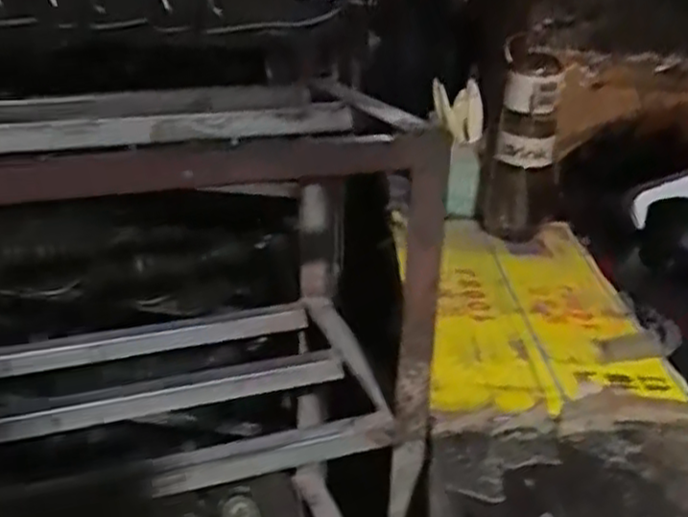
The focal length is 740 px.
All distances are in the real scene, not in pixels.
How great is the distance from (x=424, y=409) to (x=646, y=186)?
0.658 m

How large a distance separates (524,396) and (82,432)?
353 millimetres

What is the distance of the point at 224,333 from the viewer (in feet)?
2.317

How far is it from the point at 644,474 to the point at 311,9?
88.2cm

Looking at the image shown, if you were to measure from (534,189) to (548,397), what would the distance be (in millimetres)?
384

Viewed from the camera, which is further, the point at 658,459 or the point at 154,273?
the point at 154,273

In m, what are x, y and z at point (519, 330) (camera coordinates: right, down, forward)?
(0.167, 0.068, 0.702)

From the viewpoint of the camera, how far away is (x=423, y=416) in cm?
55.4

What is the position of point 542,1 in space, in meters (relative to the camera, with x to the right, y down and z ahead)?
(0.245, -0.317, 0.911)

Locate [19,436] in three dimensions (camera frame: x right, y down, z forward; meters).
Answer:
(-0.242, 0.133, 0.552)

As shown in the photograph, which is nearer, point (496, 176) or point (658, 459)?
point (658, 459)

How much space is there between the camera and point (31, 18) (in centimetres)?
105.6

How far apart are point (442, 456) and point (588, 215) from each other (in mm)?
623

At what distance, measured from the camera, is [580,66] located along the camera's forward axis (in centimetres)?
93.7

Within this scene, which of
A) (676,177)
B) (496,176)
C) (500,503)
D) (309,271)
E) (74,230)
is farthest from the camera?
(74,230)

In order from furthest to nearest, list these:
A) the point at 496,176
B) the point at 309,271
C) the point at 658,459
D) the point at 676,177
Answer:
the point at 676,177 > the point at 496,176 > the point at 309,271 > the point at 658,459

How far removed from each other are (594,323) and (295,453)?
1.199 ft

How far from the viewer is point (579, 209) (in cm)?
104.6

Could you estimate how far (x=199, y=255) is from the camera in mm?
1188

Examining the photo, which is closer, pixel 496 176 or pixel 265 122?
pixel 265 122

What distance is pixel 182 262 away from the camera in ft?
3.917

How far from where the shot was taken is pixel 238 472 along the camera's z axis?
51.3cm

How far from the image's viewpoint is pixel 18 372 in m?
0.635
